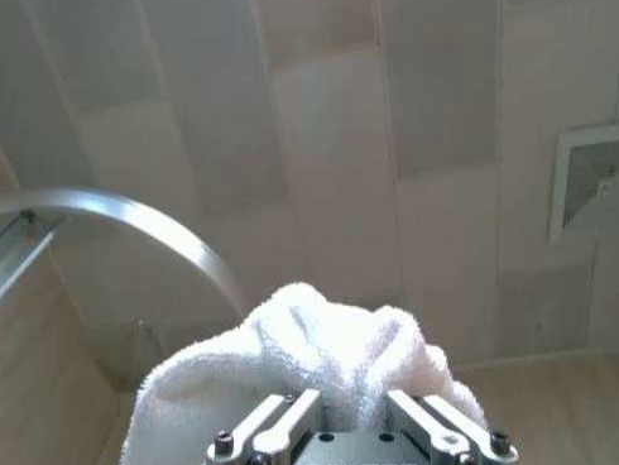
pixel [502, 95] camera depth ... 114 cm
line length pixel [542, 48] to pixel [500, 9] ... 14 cm
pixel [500, 9] distance from viewpoint ... 105 cm
pixel [502, 95] ↔ pixel [523, 169] distance ... 19 cm
pixel [124, 301] / pixel [267, 134] distance ... 75 cm
viewer distance to pixel [542, 48] ... 108 cm
